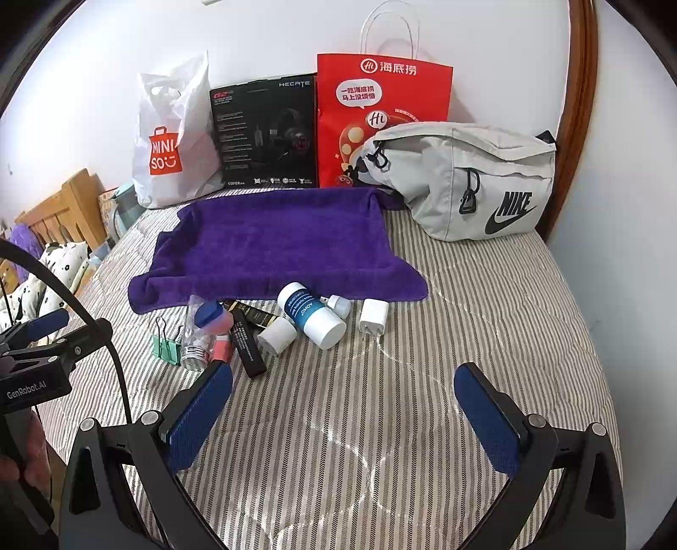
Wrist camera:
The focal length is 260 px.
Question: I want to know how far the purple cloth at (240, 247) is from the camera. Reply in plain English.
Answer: Somewhere near 37.1 centimeters.

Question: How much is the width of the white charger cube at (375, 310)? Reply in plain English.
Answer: Something like 2.7 centimeters.

